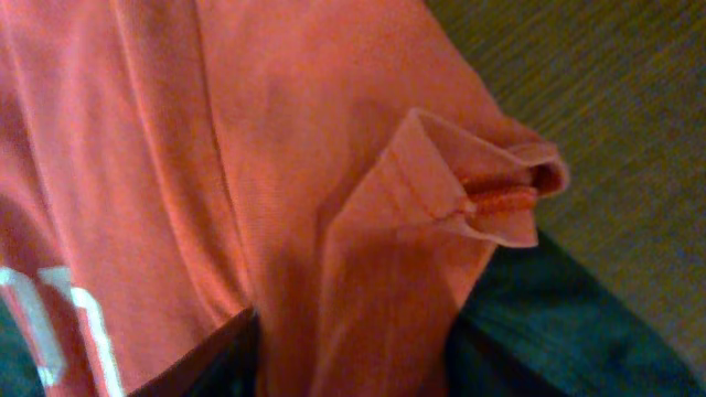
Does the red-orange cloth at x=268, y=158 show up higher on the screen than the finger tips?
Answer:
Yes.
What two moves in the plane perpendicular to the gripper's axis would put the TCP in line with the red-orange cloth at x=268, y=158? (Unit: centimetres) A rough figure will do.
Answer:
Shift 2 centimetres to the left and 4 centimetres up.
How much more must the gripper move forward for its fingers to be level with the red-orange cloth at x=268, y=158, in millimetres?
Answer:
Around 21 millimetres forward.
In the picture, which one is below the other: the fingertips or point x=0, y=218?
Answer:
In the picture, the fingertips are below point x=0, y=218.
